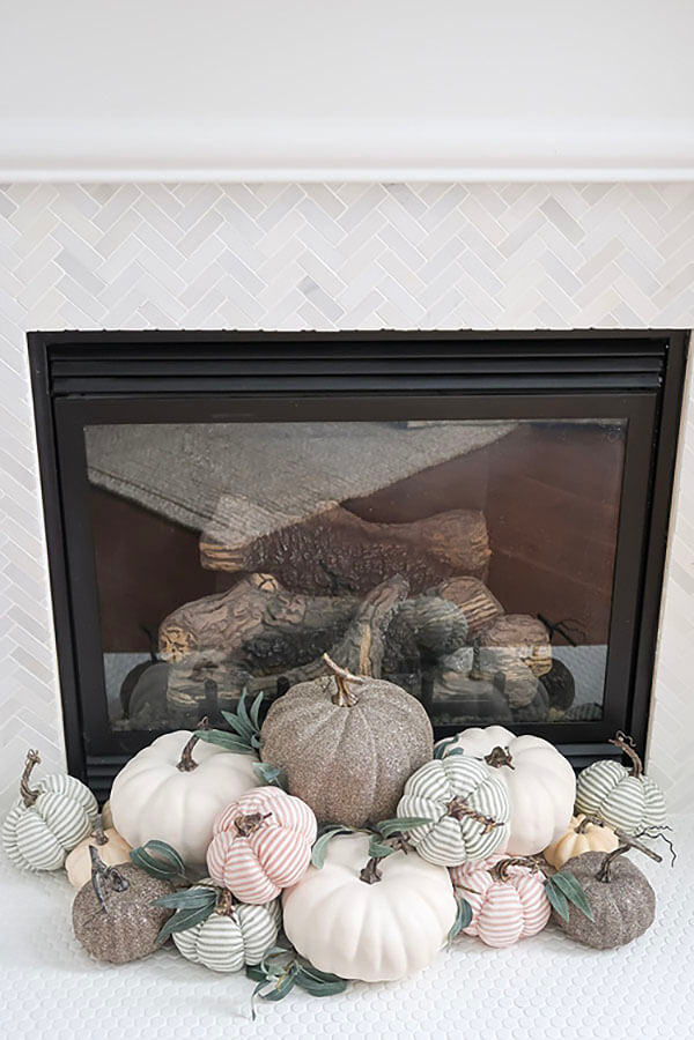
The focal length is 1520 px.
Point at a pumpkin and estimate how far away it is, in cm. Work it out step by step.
Position in the image: (370, 913)
Endpoints: (285, 913), (456, 911)
Size in pixels = √((456 − 285)² + (913 − 911)²) = 171 px
Physical size ≈ 22.0 cm
Depth = focal length × physical size ÷ size in pixels = 1520 × 22.0 ÷ 171 = 195.6 cm
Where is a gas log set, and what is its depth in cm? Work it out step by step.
Position in the image: (356, 622)
Endpoints: (159, 629), (544, 625)
Size in pixels = √((544 − 159)² + (629 − 625)²) = 385 px
Physical size ≈ 59.5 cm
Depth = focal length × physical size ÷ size in pixels = 1520 × 59.5 ÷ 385 = 234.9 cm
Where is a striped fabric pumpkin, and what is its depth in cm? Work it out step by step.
Position in the image: (457, 810)
Endpoints: (426, 764), (487, 855)
Size in pixels = √((487 − 426)² + (855 − 764)²) = 110 px
Physical size ≈ 14.6 cm
Depth = focal length × physical size ÷ size in pixels = 1520 × 14.6 ÷ 110 = 201.7 cm
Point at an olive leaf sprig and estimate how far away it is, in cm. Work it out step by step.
Position in the image: (289, 977)
Endpoints: (246, 974), (346, 980)
Size in pixels = √((346 − 246)² + (980 − 974)²) = 100 px
Physical size ≈ 13.0 cm
Depth = focal length × physical size ÷ size in pixels = 1520 × 13.0 ÷ 100 = 197.6 cm
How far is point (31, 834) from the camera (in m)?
2.16
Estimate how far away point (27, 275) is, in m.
2.09
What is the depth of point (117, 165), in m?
2.01
